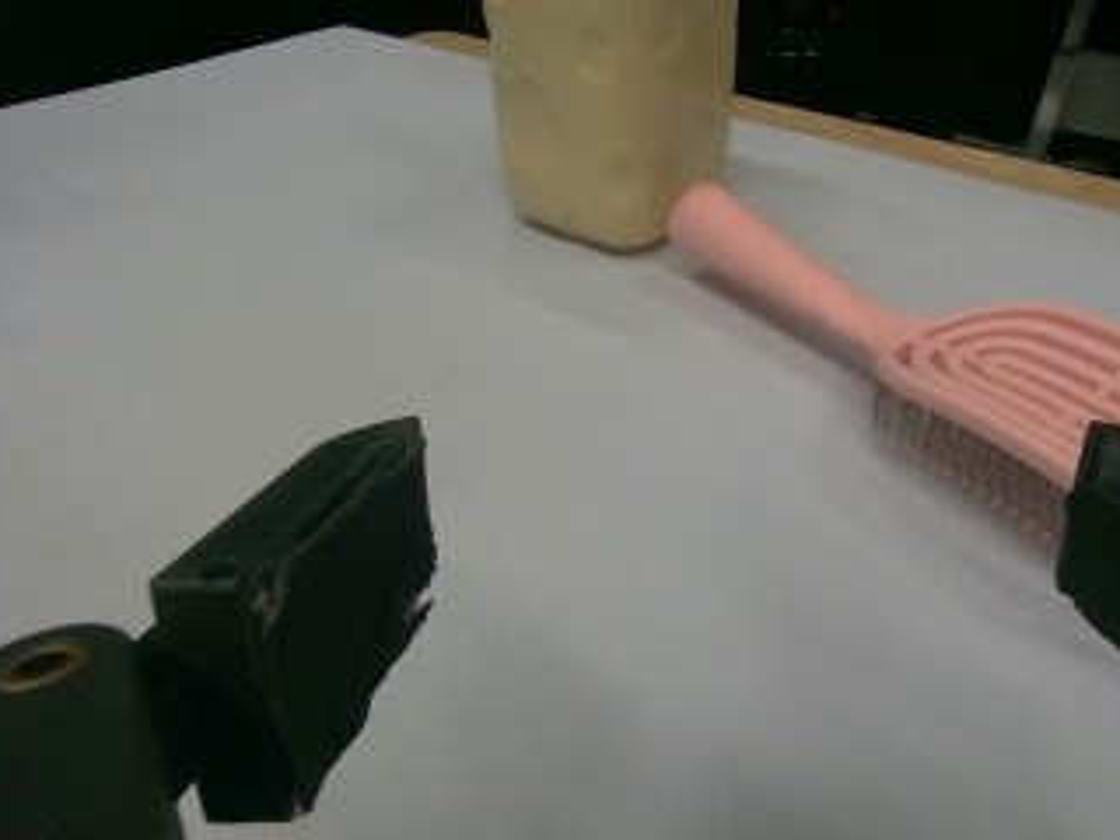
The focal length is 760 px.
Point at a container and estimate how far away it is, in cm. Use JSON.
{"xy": [614, 68], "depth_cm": 27.5}
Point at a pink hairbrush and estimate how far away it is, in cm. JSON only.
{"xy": [999, 376], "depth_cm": 21.9}
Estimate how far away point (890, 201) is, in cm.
37.9
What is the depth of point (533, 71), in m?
0.29
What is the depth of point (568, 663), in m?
0.18
